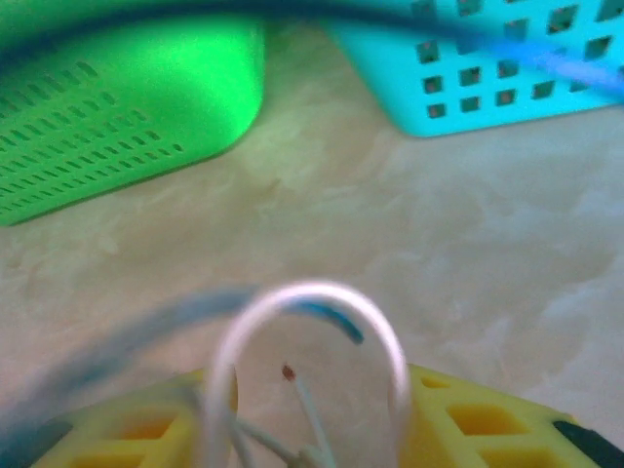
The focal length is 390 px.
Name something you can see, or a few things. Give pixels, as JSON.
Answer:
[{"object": "blue cable", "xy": [336, 322]}]

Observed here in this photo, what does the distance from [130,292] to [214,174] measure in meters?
0.07

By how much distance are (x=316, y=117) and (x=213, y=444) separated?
14.8 cm

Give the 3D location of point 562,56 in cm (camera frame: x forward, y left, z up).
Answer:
(10.4, -6.9, 5.0)

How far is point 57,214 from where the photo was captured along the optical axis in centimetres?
21.9

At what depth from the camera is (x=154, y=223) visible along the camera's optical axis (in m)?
0.18

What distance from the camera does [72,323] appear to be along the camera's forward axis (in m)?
0.17

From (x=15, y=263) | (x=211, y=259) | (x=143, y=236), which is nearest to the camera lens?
(x=211, y=259)

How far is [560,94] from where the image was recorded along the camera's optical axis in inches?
4.68

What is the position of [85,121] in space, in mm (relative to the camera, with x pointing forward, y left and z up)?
(150, 90, 46)

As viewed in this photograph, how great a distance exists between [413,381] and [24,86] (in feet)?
0.51

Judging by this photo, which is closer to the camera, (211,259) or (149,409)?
(149,409)

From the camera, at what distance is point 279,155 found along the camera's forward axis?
177mm

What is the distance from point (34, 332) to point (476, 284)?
186 mm

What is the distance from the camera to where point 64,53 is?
12.2 cm

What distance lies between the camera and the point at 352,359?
11.4 cm

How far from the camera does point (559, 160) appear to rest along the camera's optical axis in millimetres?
125

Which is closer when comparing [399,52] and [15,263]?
[399,52]
